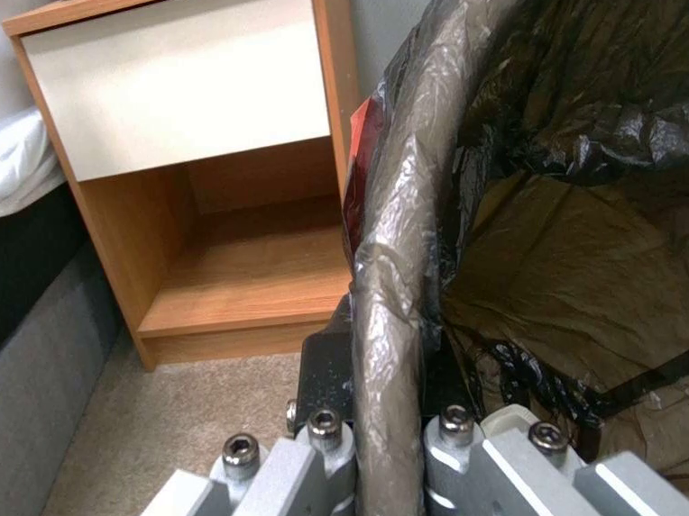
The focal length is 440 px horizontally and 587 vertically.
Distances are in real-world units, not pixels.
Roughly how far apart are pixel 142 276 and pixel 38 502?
0.285 metres

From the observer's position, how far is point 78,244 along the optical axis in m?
0.657

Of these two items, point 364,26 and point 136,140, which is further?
point 364,26

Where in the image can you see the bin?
(393, 256)

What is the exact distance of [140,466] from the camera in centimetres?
60.1

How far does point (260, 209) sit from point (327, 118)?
1.288ft

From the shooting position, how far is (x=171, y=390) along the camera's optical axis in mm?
688

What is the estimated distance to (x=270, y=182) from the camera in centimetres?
89.7

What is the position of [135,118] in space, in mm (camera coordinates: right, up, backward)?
(-265, 132, -558)

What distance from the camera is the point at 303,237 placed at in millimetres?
809

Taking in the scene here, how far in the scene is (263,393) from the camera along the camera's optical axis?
660mm

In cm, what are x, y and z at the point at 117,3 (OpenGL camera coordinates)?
(-25.8, 21.7, -50.3)

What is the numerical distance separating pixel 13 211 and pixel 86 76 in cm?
15.4

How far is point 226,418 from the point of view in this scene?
2.091 ft

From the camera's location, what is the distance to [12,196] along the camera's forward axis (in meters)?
0.528

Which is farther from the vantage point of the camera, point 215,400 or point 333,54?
point 215,400

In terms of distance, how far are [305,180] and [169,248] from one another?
0.277 m

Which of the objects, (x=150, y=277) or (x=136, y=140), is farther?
(x=150, y=277)
